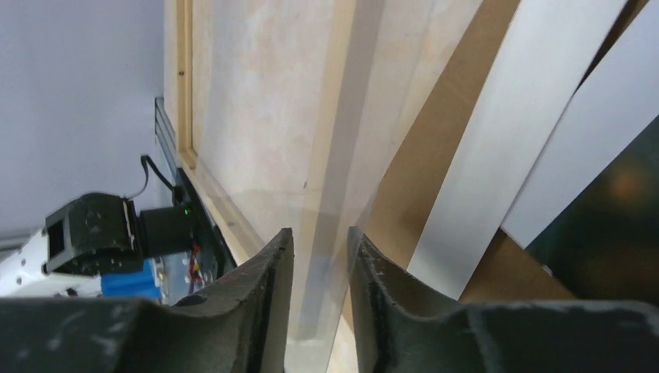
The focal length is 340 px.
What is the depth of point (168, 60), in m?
0.497
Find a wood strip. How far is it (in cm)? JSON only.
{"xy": [611, 109], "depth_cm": 8.1}
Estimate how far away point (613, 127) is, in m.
0.082
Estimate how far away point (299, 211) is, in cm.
22.3
